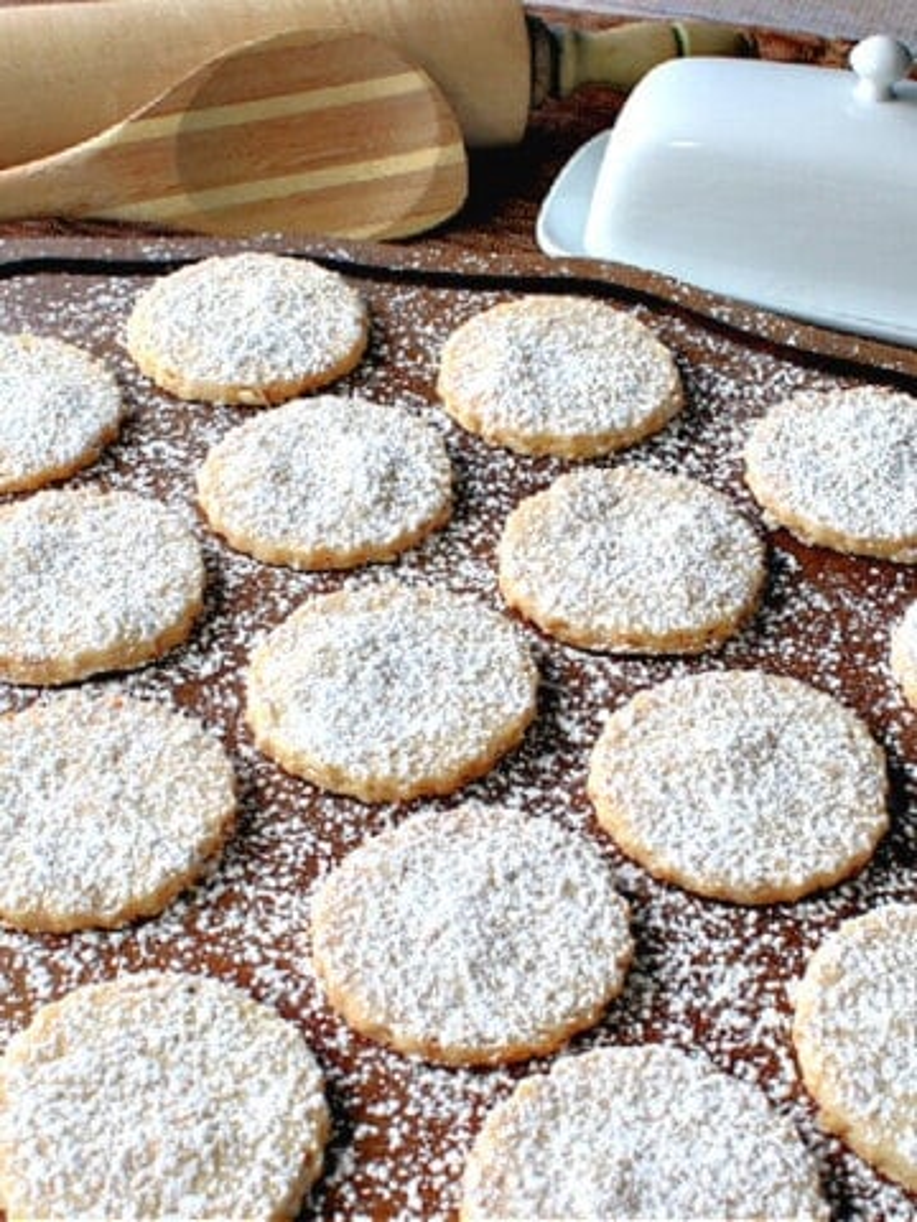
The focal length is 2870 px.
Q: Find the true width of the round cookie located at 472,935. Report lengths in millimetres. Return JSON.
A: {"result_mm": 60}
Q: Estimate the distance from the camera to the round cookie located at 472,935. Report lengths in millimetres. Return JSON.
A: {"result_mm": 671}
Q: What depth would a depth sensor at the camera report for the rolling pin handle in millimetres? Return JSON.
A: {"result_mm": 1006}
